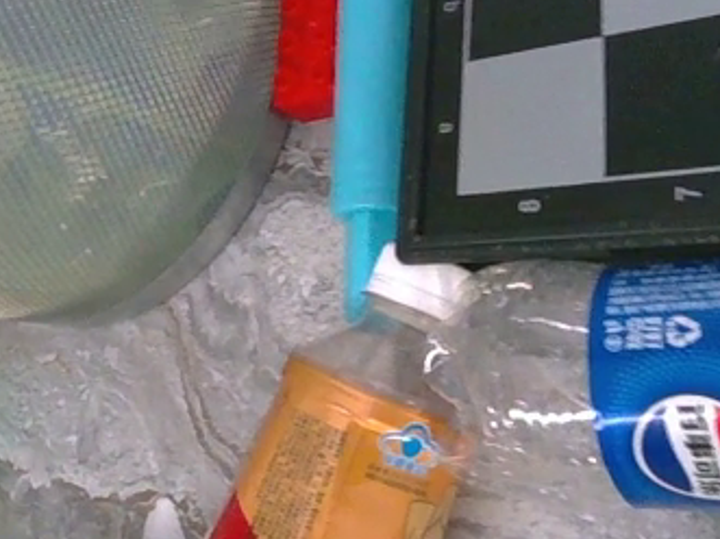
- Scanning the photo from its right edge to its left, does the centre come before or after the Pepsi bottle at (640,374)?
= after
- If a wipe transition reveals the image starting from the left edge, is the gripper revealed before or after the Pepsi bottle at (640,374)?
= before
- Is the right half of the image free of the part of the checkerboard at (712,7)?
= no
